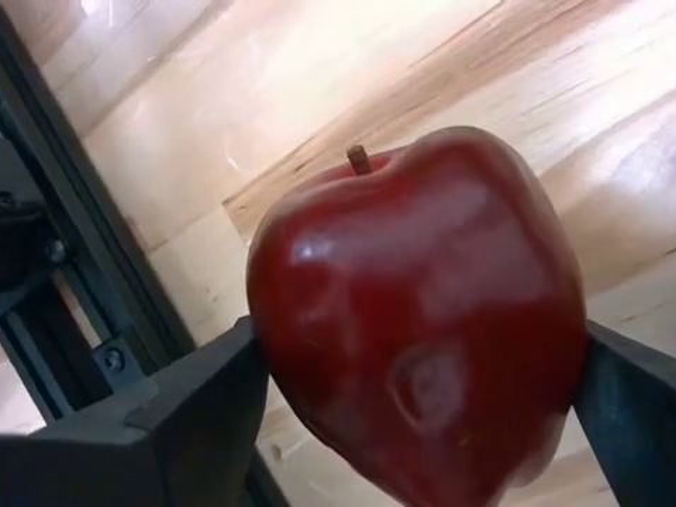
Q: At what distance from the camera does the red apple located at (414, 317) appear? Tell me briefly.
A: Roughly 78 mm from the viewpoint.
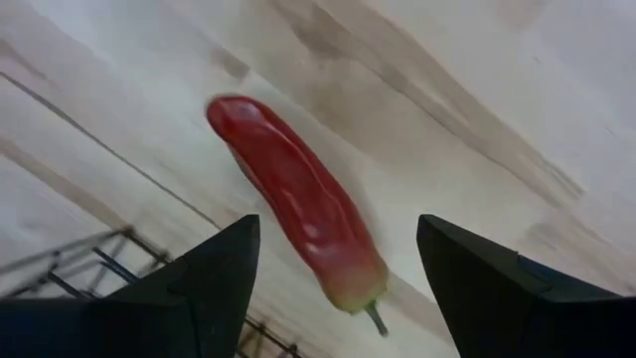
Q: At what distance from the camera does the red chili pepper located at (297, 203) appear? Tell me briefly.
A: Roughly 147 mm from the viewpoint.
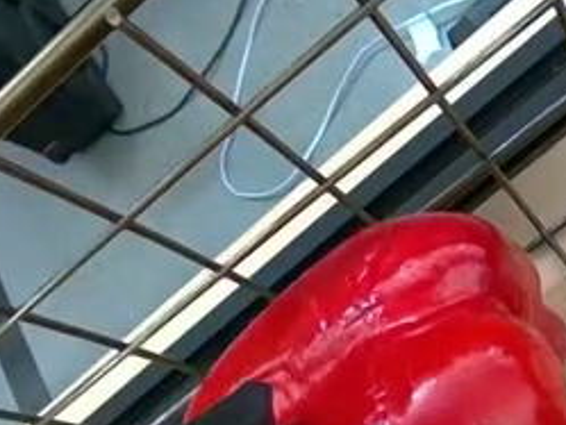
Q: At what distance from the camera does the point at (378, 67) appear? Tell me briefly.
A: Roughly 1144 mm from the viewpoint.
